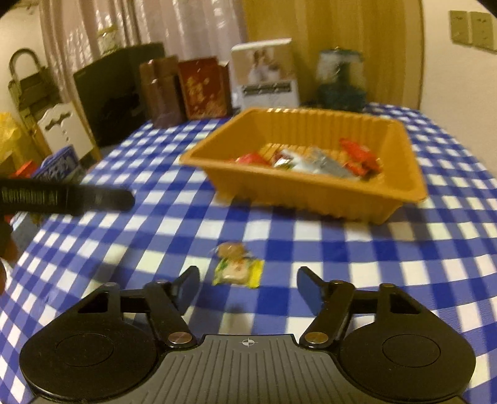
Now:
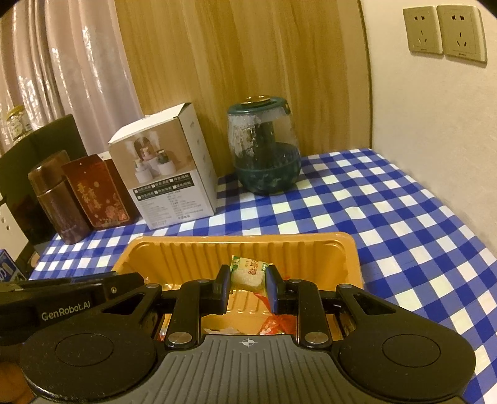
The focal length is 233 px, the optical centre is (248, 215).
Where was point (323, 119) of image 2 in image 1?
[384, 76]
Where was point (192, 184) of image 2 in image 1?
[290, 90]
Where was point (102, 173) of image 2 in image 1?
[214, 73]
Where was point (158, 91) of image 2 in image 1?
[265, 27]
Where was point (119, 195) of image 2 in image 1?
[223, 93]
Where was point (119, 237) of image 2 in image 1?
[215, 124]
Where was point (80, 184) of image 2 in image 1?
[191, 79]
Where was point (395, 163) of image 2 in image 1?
[435, 122]
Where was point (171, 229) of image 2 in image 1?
hidden
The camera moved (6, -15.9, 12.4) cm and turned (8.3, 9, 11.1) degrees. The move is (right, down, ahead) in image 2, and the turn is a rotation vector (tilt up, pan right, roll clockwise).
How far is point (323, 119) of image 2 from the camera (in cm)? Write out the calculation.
In image 1: (384, 76)
Lens distortion: too large to triangulate
Depth by eye: about 46.8 cm
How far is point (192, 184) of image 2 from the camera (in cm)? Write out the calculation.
In image 1: (290, 90)
Lens distortion: too large to triangulate
Depth by eye: about 36.6 cm
